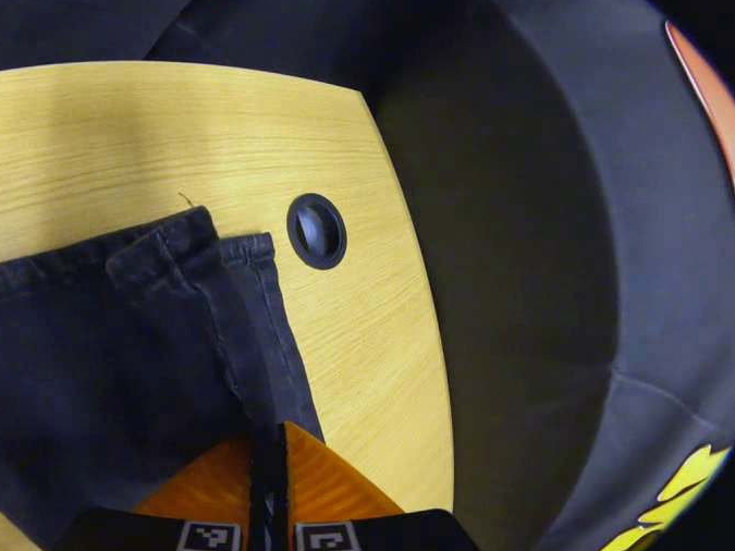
The round dark grommet located at (316, 231) has a depth from the camera of 22.3 centimetres.
The distance between the lens and the dark jeans located at (63, 349) is 8.7 centimetres.
The distance from the camera to the spot at pixel (302, 114) is 23.4 centimetres.
